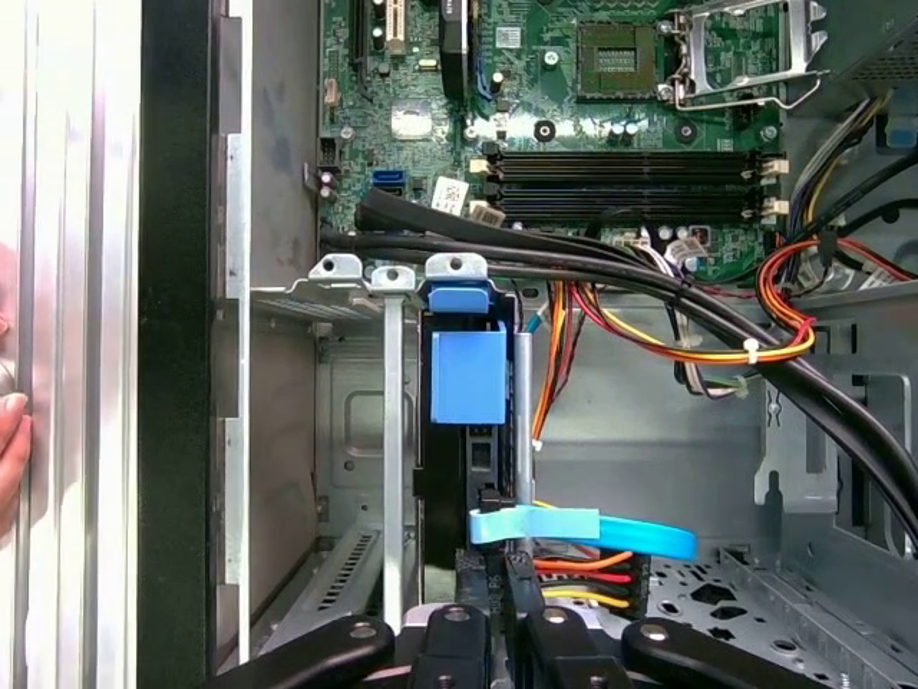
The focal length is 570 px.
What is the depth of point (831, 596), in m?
0.258
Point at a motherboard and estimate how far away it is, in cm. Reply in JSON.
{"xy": [511, 114], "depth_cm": 30.1}
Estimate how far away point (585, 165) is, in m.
0.295
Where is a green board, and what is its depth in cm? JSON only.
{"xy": [428, 144], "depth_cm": 30.1}
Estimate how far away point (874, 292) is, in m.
0.225
